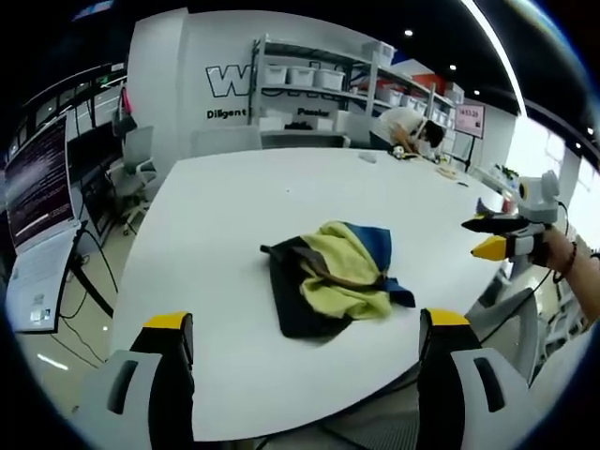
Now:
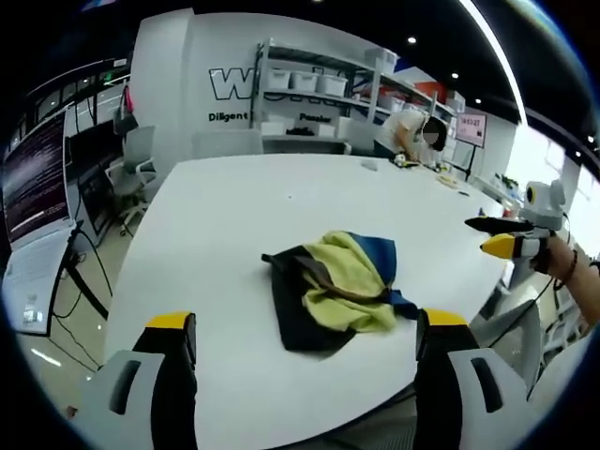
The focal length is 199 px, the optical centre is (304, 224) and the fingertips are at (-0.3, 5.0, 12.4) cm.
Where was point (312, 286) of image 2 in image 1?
[309, 274]
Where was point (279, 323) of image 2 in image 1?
[278, 312]
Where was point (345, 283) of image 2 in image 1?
[341, 271]
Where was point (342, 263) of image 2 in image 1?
[338, 253]
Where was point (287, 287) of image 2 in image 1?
[285, 276]
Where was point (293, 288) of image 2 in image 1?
[291, 277]
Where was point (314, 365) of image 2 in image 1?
[311, 351]
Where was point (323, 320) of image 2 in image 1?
[321, 307]
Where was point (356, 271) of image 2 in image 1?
[352, 260]
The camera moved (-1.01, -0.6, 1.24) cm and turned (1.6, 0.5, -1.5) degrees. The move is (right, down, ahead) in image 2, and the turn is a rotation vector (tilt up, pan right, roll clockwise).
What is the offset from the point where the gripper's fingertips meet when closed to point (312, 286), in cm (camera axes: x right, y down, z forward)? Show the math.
In image 1: (309, 274)
Lens distortion: small
With the camera's turn undone = (309, 274) rotated by (-1.6, -0.5, 1.5) degrees = (306, 280)
Disparity in x = 306 − 312 = -6 px, too small to triangulate
Estimated depth ≈ 31.0 cm
Right of the camera ≈ 1.3 cm
Down from the camera ≈ 9.9 cm
From the fingertips = (right, down, depth) − fingertips = (1.3, 9.9, 31.0) − (-0.3, 5.0, 12.4) = (1.6, 4.9, 18.6) cm
If I closed now, would that point be between the fingertips? no
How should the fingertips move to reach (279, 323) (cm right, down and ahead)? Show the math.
In image 1: (278, 312)
Lens distortion: small
With the camera's turn undone = (278, 312) rotated by (-1.6, -0.5, 1.5) degrees = (273, 318)
Disparity in x = 273 − 279 = -6 px, too small to triangulate
Estimated depth ≈ 26.6 cm
Right of the camera ≈ -3.6 cm
Down from the camera ≈ 14.6 cm
From the fingertips = (right, down, depth) − fingertips = (-3.6, 14.6, 26.6) − (-0.3, 5.0, 12.4) = (-3.3, 9.6, 14.2) cm
If I closed now, would that point be between the fingertips? no
